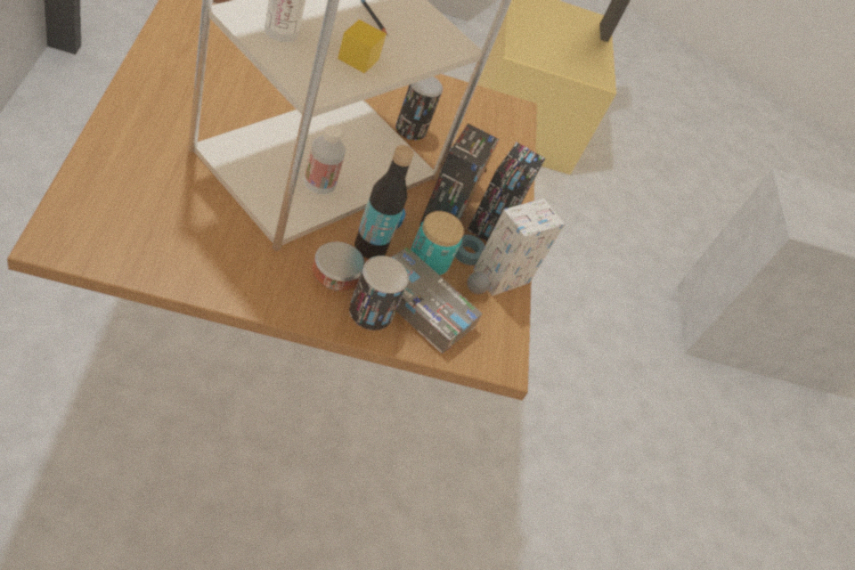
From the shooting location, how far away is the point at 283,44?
1.30 metres

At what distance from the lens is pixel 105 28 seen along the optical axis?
9.633ft

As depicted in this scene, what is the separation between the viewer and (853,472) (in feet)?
8.68

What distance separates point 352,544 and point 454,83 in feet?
3.63

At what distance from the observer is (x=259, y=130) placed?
1590 mm

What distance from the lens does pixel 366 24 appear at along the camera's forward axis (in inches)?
51.62

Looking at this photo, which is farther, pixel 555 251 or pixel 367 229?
pixel 555 251

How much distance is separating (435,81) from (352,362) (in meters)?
0.97

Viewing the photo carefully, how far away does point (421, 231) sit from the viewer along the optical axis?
145.6cm

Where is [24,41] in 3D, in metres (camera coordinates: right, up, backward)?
(-1.230, 0.743, -2.601)

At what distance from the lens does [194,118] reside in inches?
57.75

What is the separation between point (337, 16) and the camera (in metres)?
1.39

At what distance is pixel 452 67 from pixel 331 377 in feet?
3.75

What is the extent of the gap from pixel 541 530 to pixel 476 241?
99.0 centimetres

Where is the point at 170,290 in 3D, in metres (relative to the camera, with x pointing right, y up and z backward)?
(-0.401, -0.009, -1.331)

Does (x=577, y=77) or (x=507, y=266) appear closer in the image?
(x=507, y=266)

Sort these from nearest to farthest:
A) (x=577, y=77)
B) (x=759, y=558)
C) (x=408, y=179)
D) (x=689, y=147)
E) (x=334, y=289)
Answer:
(x=334, y=289) < (x=408, y=179) < (x=759, y=558) < (x=577, y=77) < (x=689, y=147)
